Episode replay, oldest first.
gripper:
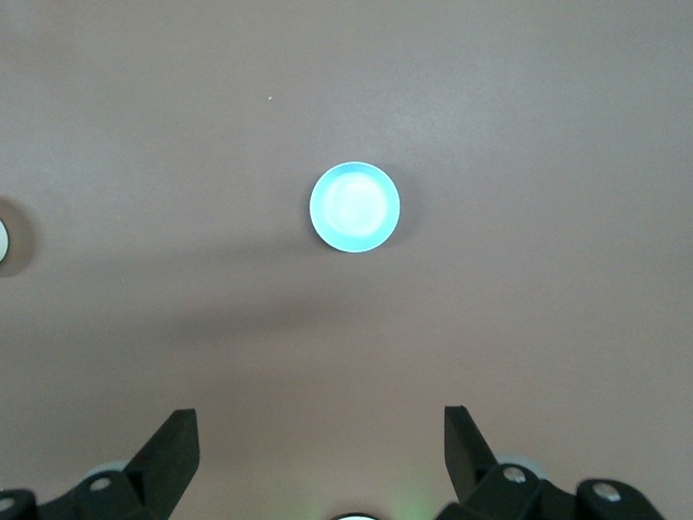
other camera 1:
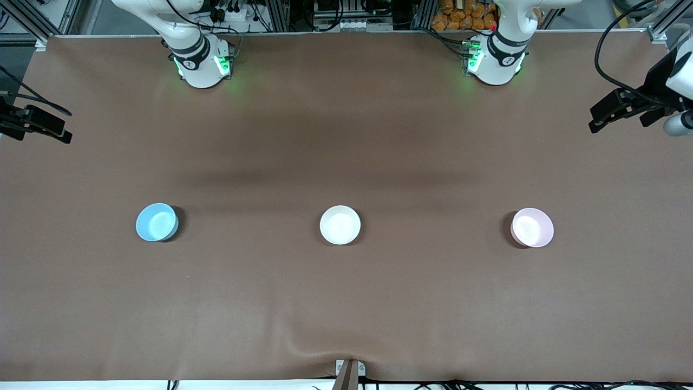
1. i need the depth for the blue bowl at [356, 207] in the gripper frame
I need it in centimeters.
~59.4cm
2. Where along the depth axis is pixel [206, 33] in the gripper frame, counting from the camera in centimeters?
~55.9cm
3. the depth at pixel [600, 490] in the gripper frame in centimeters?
~9.5cm
